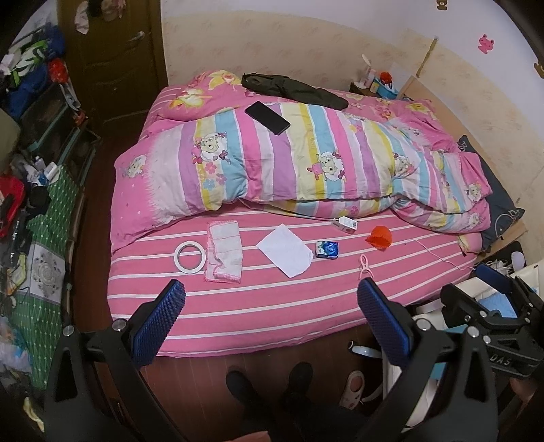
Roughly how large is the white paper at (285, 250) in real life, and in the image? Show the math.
Actual size ≈ 16.5 cm
Endpoints: (269, 233), (305, 270)
Apparent size = √((305 - 269)² + (270 - 233)²) = 52 px
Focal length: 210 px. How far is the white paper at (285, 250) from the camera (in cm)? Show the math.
Distance = focal length · actual size / apparent size = 210 · 16.5 / 52 = 66.6 cm
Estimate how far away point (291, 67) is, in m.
1.439
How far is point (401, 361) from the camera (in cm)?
6.1
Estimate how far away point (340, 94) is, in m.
1.226
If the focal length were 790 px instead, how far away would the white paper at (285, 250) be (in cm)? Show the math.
Distance = focal length · actual size / apparent size = 790 · 16.5 / 52 = 250.7 cm
